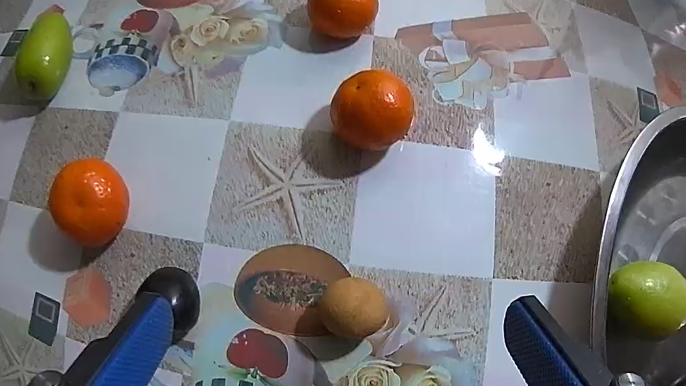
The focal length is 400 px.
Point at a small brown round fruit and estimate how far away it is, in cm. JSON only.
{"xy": [355, 310], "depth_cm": 14.5}
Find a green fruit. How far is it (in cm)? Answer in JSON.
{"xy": [648, 295], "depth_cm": 13.5}
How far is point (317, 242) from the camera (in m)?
0.176
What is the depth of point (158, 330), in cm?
9.7
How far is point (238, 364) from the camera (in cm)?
15.8
